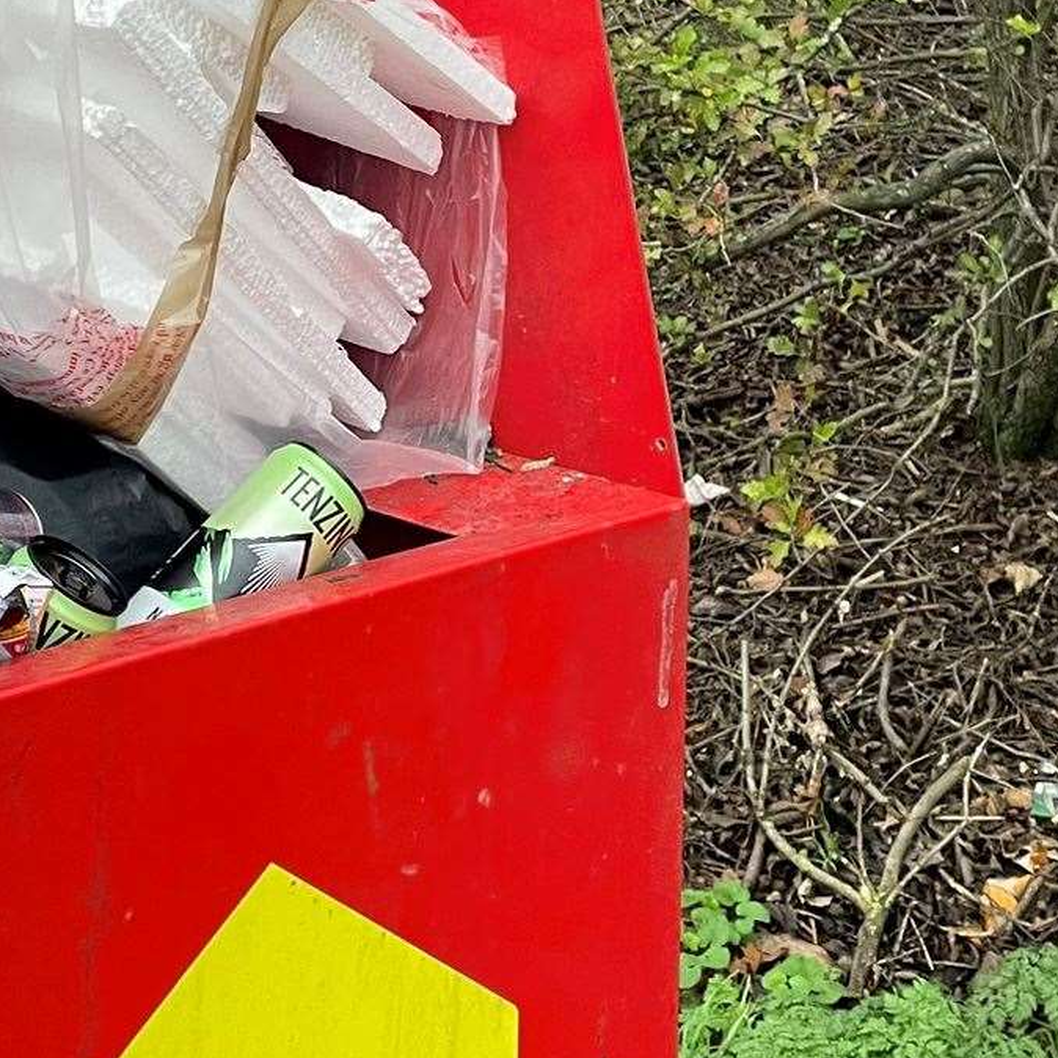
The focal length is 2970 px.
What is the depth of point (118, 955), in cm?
117.8
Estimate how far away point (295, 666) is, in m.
1.223
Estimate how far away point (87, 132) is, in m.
1.308
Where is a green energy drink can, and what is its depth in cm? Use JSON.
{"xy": [259, 537], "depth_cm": 129.7}
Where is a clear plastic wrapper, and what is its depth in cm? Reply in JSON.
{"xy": [451, 299], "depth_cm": 149.3}
